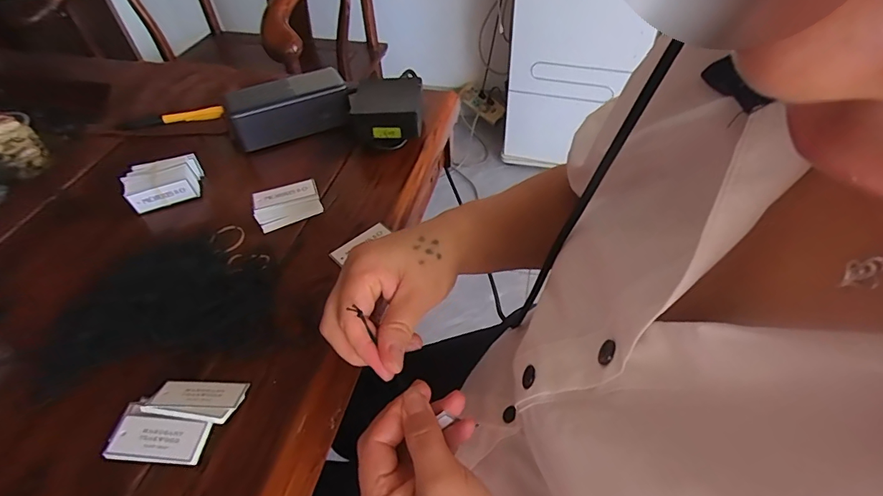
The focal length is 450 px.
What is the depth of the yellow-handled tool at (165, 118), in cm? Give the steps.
Opposite edges: (119, 128), (224, 110)
Physical span across the line of sight ≈ 12.8 cm
Apparent span = √((224 − 119)² + (128 − 110)²) = 107 px
Depth = focal length × physical span ÷ apparent span = 450 × 12.8 ÷ 107 = 53.8 cm
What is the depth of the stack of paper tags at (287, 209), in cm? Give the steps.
Opposite edges: (253, 215), (319, 194)
Physical span across the line of sight ≈ 6.5 cm
Apparent span = √((319 − 253)² + (215 − 194)²) = 69 px
Depth = focal length × physical span ÷ apparent span = 450 × 6.5 ÷ 69 = 42.4 cm
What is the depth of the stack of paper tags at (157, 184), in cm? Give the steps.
Opposite edges: (122, 195), (203, 171)
Physical span across the line of sight ≈ 8.4 cm
Apparent span = √((203 − 122)² + (195 − 171)²) = 84 px
Depth = focal length × physical span ÷ apparent span = 450 × 8.4 ÷ 84 = 45.0 cm
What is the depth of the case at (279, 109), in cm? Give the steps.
Opposite edges: (230, 124), (347, 91)
Physical span across the line of sight ≈ 13.8 cm
Apparent span = √((347 − 230)² + (124 − 91)²) = 122 px
Depth = focal length × physical span ÷ apparent span = 450 × 13.8 ÷ 122 = 50.9 cm
